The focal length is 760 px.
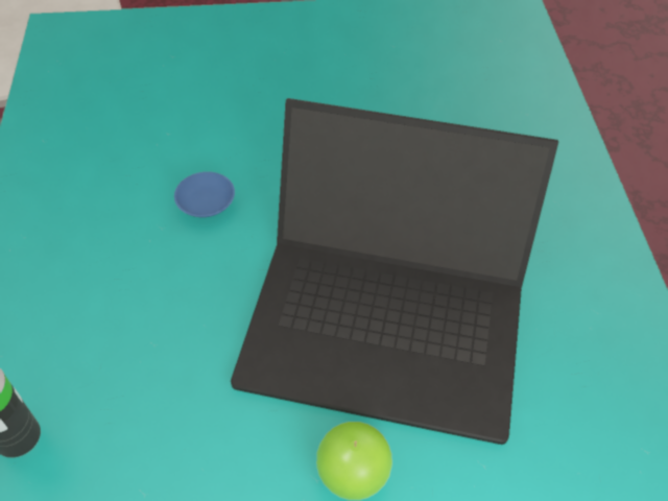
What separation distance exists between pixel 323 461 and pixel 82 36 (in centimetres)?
92.2

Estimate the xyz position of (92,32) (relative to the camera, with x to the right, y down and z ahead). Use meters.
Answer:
(-0.432, -0.389, 1.353)

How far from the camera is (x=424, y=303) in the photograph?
3.247 feet

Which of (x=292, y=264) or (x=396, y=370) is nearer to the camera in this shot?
(x=396, y=370)

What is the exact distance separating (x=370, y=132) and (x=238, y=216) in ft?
0.838

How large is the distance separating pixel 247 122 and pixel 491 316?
50.7cm

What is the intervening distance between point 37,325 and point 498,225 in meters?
0.609

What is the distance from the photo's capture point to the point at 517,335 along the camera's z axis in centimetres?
96.2

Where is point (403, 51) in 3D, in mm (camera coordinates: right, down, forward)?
(122, -349, 1327)

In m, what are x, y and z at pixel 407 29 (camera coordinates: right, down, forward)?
(0.133, -0.398, 1.366)

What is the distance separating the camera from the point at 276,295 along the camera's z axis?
0.995 meters

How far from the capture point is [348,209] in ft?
3.286

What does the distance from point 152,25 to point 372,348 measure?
0.772 metres

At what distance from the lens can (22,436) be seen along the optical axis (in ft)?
2.767

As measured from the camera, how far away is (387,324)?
3.177ft

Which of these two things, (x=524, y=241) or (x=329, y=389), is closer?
(x=329, y=389)

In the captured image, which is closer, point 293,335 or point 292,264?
point 293,335

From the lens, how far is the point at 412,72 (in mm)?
1293

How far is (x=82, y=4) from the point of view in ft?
6.054

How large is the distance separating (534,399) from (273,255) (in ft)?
1.272

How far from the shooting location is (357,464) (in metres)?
0.791
